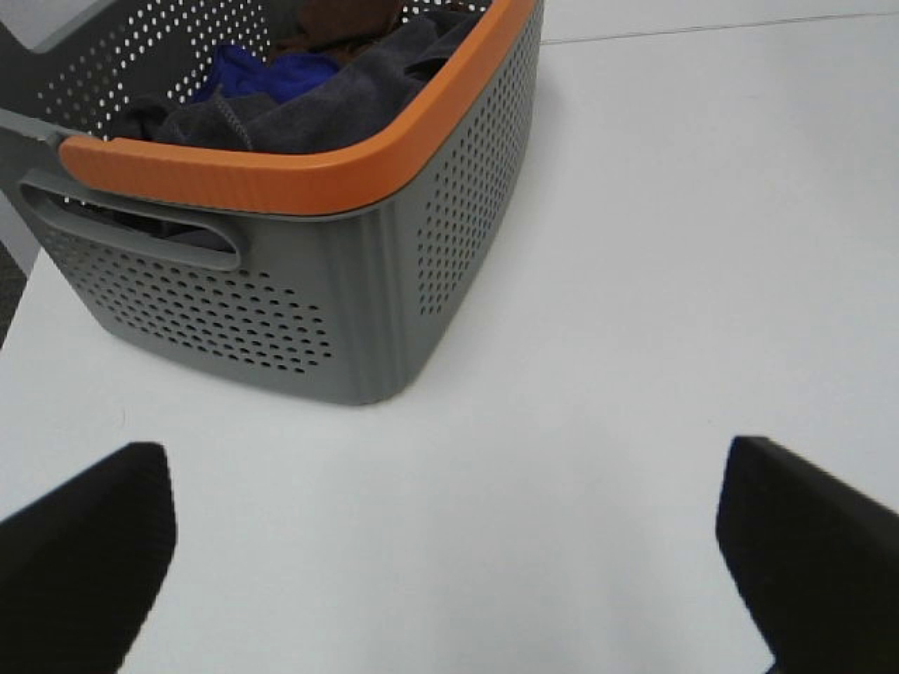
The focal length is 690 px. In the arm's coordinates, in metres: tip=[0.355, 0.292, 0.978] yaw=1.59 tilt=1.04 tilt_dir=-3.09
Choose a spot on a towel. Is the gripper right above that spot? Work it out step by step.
Towel: at (329, 104)
Going straight down, the gripper lands: below the picture
Gap right in the picture: about -0.091 m
Gap up in the picture: about 0.379 m
Picture right, in the arm's axes = (cos(yaw), sin(yaw)) = (cos(1.59), sin(1.59)) = (-0.019, 1.000)
Picture up, in the arm's axes = (-sin(yaw), cos(yaw)) = (-1.000, -0.019)
Move = gap right * picture right + gap up * picture up = -0.091 * (-0.019, 1.000) + 0.379 * (-1.000, -0.019) = (-0.377, -0.098) m
Goal = tip + move = (0.355, 0.292) + (-0.377, -0.098) = (-0.022, 0.194) m
Distance to move = sqrt((-0.377)^2 + (-0.098)^2) = 0.390 m
Lined up (within 0.02 m)? 0.390 >= 0.02, so no
